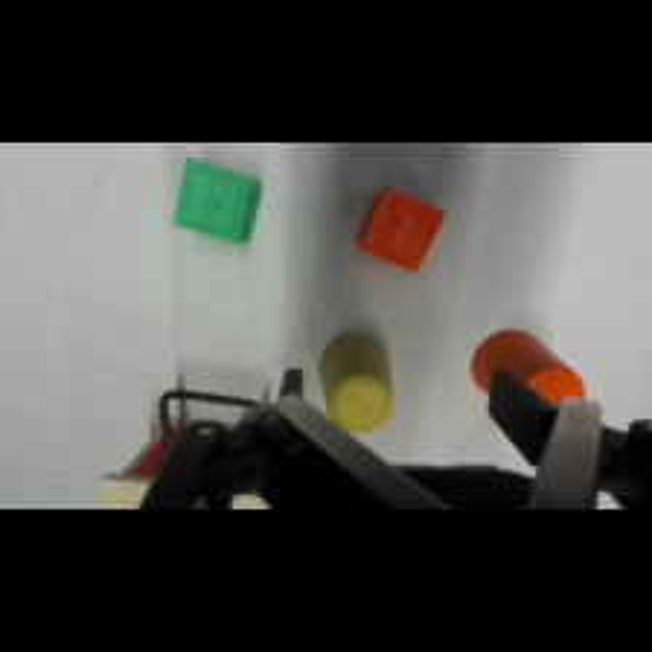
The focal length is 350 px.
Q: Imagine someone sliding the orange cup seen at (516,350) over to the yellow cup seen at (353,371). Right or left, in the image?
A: left
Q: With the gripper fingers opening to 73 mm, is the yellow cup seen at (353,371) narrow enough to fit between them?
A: Yep
